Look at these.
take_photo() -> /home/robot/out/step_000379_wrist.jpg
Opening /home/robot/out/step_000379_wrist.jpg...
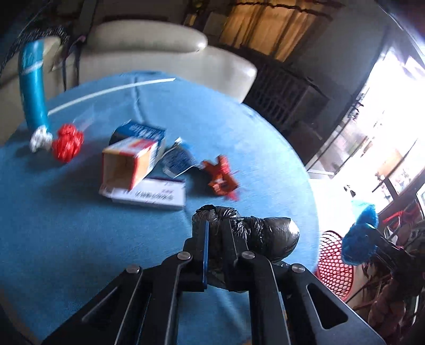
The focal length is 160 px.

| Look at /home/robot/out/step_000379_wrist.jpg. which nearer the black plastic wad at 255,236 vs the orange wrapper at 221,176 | The black plastic wad. |
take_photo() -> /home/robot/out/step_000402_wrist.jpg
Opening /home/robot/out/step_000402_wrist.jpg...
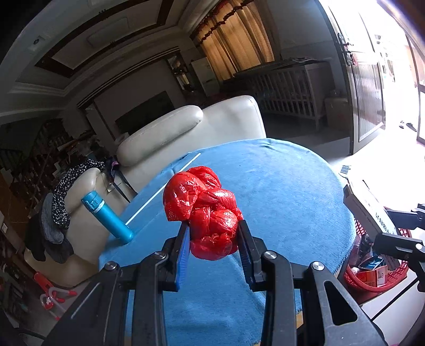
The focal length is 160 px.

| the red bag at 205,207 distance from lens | 11.0 cm. |
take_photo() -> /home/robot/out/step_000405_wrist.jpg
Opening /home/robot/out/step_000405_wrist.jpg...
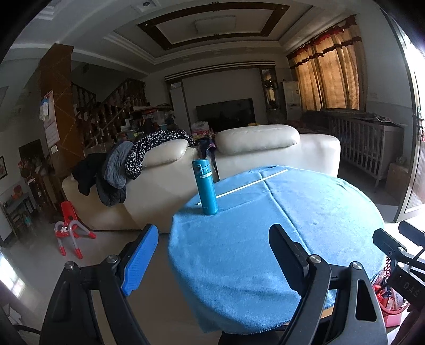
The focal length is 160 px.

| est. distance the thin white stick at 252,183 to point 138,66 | 435.7 cm. |
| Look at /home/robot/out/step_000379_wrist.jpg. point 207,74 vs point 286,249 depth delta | 52.5 cm. |
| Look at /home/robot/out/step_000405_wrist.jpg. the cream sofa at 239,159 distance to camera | 95.5 cm. |
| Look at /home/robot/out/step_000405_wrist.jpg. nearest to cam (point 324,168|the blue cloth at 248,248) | The blue cloth at 248,248. |
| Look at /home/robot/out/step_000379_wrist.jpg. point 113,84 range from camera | 42.3 cm. |
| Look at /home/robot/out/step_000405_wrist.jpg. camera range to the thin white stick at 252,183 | 81.3 cm. |
